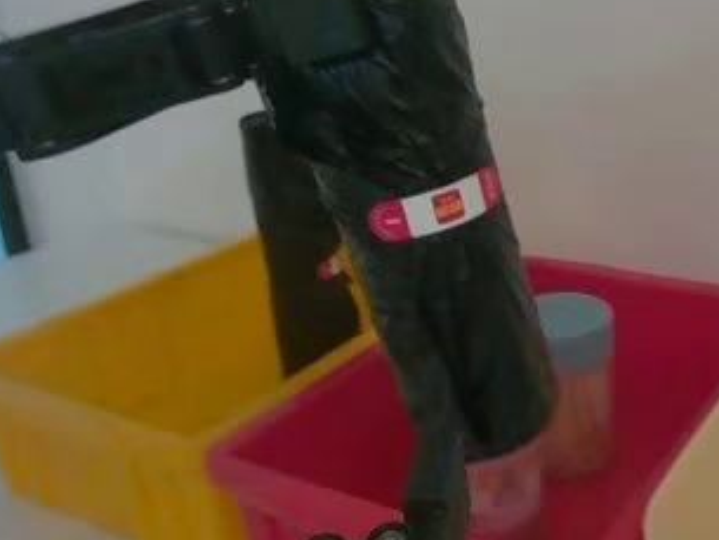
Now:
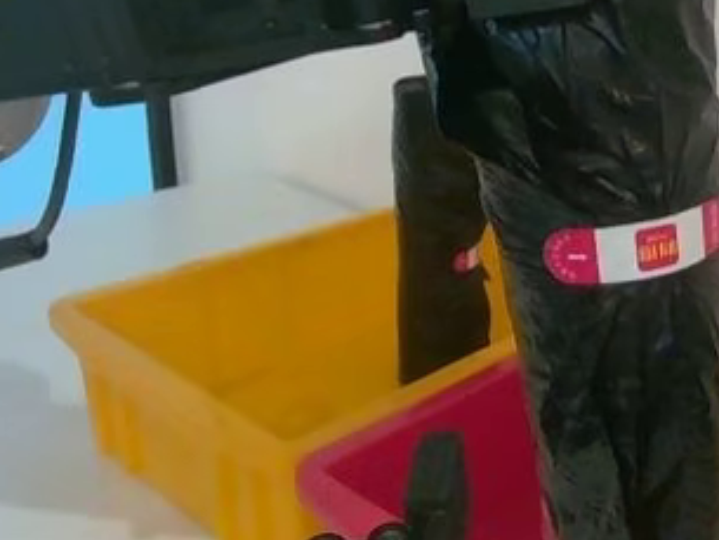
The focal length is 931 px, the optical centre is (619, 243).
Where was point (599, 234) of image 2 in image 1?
[405, 203]
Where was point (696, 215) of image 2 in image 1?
[473, 180]
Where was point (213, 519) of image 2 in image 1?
[133, 525]
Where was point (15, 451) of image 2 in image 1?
out of view
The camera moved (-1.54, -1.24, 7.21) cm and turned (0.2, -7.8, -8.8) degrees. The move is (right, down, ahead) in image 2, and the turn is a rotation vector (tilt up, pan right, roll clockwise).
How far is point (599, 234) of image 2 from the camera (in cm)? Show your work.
Match in image 1: (405, 203)
Lens distortion: small
Without the rotation = (405, 203) rotated by (-0.2, 7.8, 8.8) degrees = (543, 185)
Disparity in x = 543 − 599 = -56 px
Pixels from centre = 543 − 619 = -76 px
Depth = (focal length × move right − pixels from centre × move ahead) / disparity = (931 × (-1.54) − (-76) × 7.21) / (-56) = (-1433.74 − (-547.96)) / (-56) = -885.78 / (-56) = 15.8 cm
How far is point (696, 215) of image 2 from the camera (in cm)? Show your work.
Match in image 1: (473, 180)
Lens distortion: small
Without the rotation = (473, 180) rotated by (-0.2, 7.8, 8.8) degrees = (611, 172)
Disparity in x = 611 − 696 = -85 px
Pixels from centre = 611 − 619 = -8 px
Depth = (focal length × move right − pixels from centre × move ahead) / disparity = (931 × (-1.54) − (-8) × 7.21) / (-85) = (-1433.74 − (-57.68)) / (-85) = -1376.06 / (-85) = 16.2 cm
